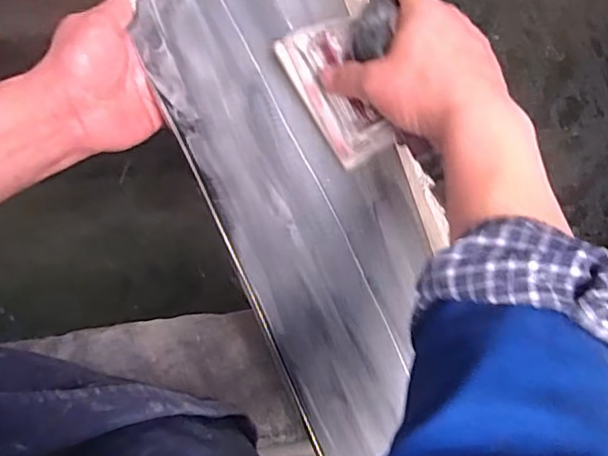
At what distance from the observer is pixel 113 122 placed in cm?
44.4

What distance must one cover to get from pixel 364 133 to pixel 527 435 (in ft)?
0.92

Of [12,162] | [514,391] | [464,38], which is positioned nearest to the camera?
[514,391]

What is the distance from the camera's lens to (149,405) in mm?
289

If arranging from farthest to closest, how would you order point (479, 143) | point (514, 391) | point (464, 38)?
point (464, 38) → point (479, 143) → point (514, 391)

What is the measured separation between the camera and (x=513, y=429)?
184 mm

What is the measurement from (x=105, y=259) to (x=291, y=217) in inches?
11.71

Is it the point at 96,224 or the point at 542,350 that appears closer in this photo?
the point at 542,350

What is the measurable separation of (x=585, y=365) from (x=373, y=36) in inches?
9.82

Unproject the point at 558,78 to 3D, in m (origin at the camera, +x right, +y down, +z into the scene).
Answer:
(0.311, -0.183, 0.672)

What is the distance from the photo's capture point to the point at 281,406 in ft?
1.73

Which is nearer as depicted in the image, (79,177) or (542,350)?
(542,350)

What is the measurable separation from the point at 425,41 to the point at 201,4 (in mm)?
194

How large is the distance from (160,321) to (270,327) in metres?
0.17

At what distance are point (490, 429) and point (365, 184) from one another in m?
0.28

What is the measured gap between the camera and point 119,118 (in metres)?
0.45

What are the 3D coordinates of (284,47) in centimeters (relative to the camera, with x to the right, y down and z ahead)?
(-1.0, -12.6, 42.5)

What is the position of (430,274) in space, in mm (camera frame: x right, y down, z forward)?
(56, 20, 243)

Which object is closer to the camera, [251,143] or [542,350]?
[542,350]

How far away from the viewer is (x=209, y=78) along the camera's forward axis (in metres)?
0.46

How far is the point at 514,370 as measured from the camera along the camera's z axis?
7.69 inches

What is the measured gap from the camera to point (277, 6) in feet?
1.47

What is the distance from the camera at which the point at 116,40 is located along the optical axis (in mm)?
439
